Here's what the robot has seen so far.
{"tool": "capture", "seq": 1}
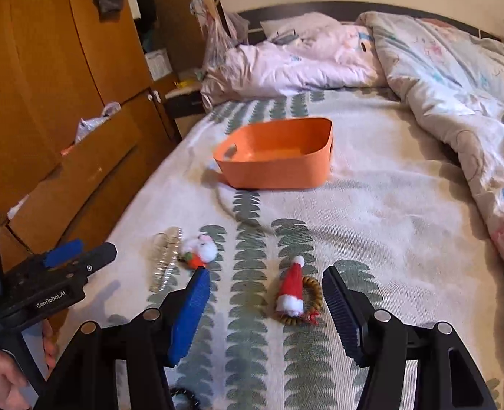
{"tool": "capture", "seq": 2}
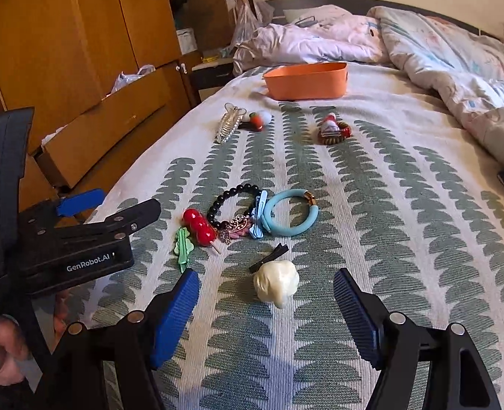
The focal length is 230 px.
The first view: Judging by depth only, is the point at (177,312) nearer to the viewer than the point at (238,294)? yes
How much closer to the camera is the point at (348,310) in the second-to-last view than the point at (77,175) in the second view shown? 630 mm
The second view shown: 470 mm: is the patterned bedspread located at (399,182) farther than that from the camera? no
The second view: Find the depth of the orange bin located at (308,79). around 440 mm
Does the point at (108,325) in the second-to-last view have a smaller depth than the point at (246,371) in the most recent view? no
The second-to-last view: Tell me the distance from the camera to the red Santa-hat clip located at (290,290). around 218 mm
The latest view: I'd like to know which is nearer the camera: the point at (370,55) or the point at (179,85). the point at (370,55)
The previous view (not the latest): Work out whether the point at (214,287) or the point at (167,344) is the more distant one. the point at (214,287)
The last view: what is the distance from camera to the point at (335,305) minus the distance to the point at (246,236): around -83 mm
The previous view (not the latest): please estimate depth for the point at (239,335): around 220 mm
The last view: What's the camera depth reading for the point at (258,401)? around 111 mm
